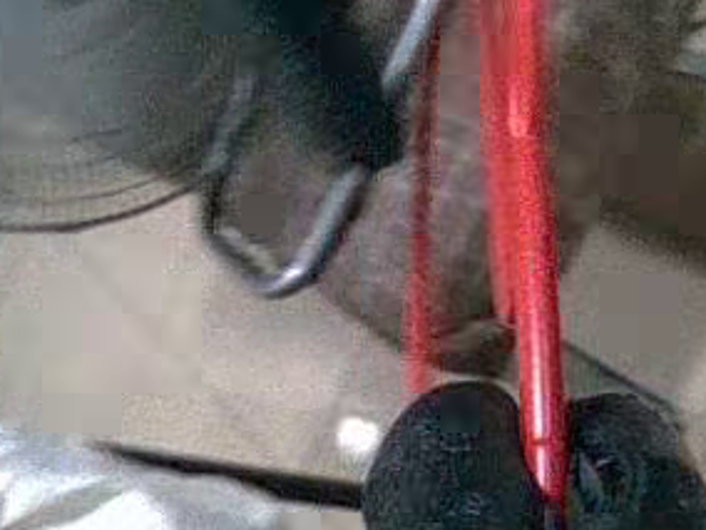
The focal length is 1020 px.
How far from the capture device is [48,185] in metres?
0.813

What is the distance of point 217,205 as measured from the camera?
40.59 inches

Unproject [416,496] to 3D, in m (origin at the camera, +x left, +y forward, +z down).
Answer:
(-0.005, 0.071, 0.017)

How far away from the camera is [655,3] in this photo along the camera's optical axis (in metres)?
0.782

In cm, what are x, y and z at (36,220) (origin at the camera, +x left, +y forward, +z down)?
(24.6, 83.2, -3.2)

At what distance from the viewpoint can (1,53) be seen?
2.426 feet

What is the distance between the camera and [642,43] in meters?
0.789

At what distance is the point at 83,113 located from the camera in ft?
2.590

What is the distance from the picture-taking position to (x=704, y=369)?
3.393 feet

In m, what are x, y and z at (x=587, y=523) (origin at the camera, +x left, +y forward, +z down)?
(-0.017, 0.070, 0.018)

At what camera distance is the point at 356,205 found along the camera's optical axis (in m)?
0.848

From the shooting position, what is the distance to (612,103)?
2.597 feet
